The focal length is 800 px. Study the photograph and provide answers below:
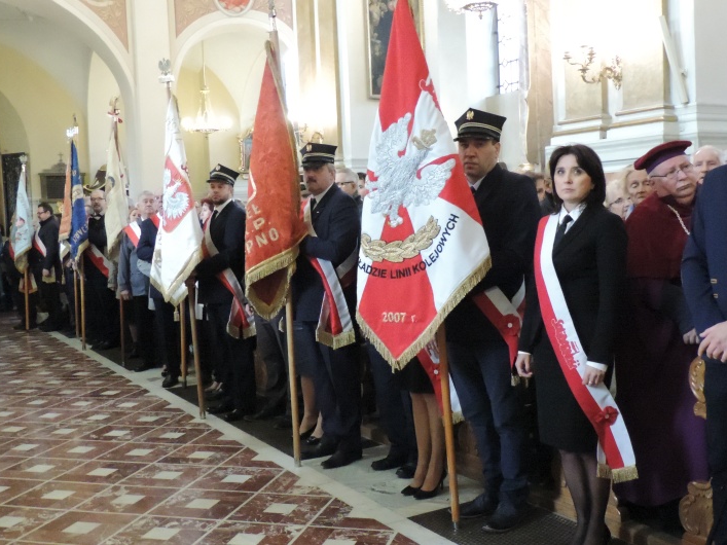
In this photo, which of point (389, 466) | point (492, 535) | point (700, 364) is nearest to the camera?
point (700, 364)

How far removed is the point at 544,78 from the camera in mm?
8115

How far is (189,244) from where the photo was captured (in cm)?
533

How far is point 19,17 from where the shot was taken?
47.1 ft

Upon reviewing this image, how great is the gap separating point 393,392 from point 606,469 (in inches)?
60.8

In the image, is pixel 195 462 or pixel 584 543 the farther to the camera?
pixel 195 462

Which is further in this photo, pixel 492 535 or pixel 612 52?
pixel 612 52

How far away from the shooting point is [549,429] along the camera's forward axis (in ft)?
9.36

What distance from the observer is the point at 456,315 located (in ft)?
11.0

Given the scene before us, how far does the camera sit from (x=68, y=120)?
1577cm

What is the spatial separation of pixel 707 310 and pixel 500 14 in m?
9.85

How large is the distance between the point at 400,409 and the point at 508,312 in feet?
3.61

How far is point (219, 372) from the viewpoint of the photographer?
232 inches

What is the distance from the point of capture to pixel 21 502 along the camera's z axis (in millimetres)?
3914

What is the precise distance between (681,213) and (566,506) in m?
1.31

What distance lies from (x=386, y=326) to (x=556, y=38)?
4.18 metres

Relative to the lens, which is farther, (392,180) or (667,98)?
(667,98)

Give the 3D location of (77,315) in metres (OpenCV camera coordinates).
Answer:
(-3.41, 0.51, 9.47)

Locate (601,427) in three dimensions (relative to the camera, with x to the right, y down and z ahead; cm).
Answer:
(82, 53, 276)

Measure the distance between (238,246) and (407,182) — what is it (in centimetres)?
209

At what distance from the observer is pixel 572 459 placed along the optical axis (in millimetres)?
2845

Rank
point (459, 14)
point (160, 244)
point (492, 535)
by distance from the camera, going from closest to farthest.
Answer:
point (492, 535)
point (160, 244)
point (459, 14)

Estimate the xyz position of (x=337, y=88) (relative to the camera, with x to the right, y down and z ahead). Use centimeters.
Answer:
(-30, -215, 933)
